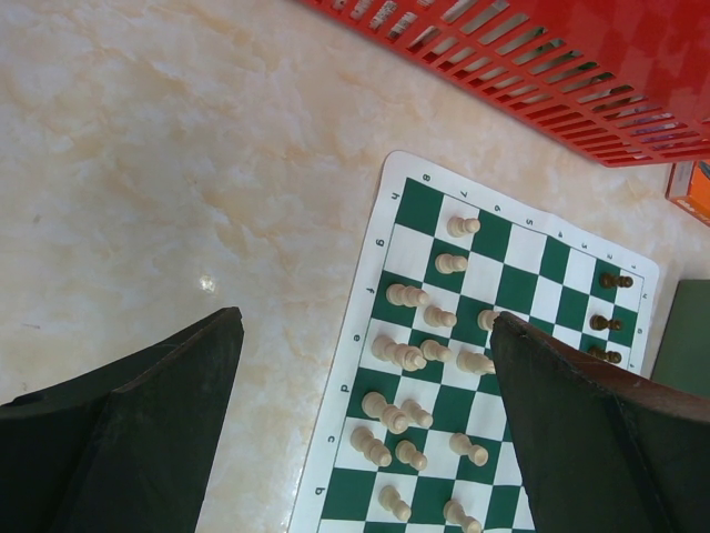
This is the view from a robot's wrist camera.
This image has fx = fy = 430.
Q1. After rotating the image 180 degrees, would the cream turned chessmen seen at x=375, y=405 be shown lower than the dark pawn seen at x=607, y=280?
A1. no

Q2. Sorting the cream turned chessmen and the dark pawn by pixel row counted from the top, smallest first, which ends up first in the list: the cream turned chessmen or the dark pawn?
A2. the dark pawn

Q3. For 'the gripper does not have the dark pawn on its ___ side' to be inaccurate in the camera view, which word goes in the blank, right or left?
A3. right

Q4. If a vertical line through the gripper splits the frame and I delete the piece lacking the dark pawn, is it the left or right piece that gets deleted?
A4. left

